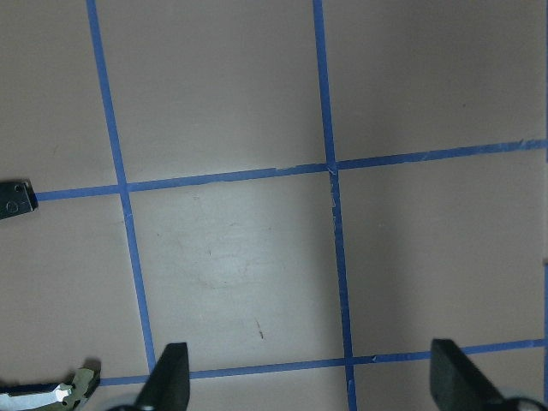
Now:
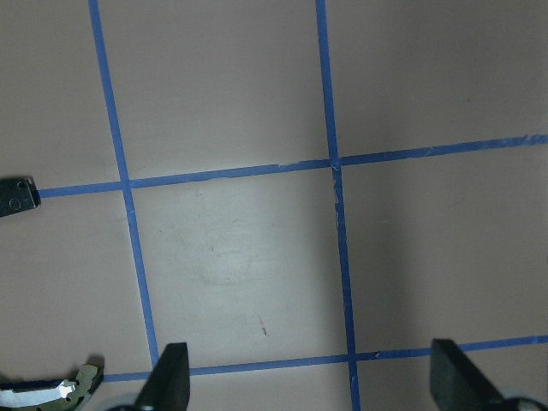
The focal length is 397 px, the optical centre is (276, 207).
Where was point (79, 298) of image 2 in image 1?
[76, 301]
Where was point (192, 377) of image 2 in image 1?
[191, 379]
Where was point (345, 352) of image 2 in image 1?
[342, 355]
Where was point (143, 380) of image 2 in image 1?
[141, 383]
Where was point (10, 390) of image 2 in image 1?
[6, 394]
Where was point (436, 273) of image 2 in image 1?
[432, 277]
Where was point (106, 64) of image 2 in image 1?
[104, 68]
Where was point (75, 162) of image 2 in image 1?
[73, 165]
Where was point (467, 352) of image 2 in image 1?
[466, 354]
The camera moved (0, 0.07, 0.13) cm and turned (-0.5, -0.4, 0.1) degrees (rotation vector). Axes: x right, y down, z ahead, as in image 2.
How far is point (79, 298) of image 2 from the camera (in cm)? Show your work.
In image 1: (76, 301)
Lens distortion: small
With the camera's turn undone = (76, 301) rotated by (0.5, 0.4, -0.1) degrees = (80, 297)
Shift in x = 80 - 79 = 1 px, too small to triangulate
Depth ~ 47.9 cm
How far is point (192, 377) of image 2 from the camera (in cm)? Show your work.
In image 1: (191, 379)
Lens distortion: small
With the camera's turn undone = (191, 379) rotated by (0.5, 0.4, -0.1) degrees = (195, 375)
Shift in x = 195 - 192 = 3 px, too small to triangulate
Depth ~ 49.4 cm
